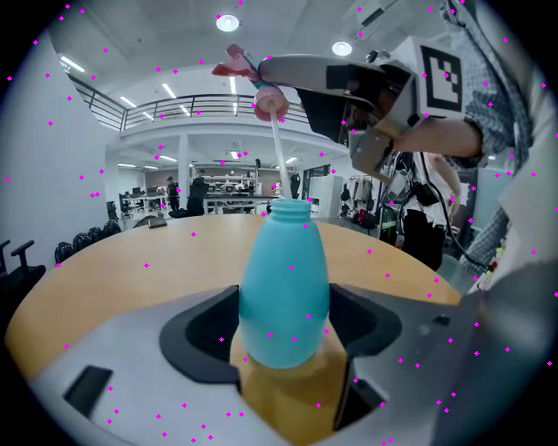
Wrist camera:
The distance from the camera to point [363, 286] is 19 cm.
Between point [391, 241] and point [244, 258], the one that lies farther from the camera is point [391, 241].
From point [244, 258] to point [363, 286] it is 23 cm.
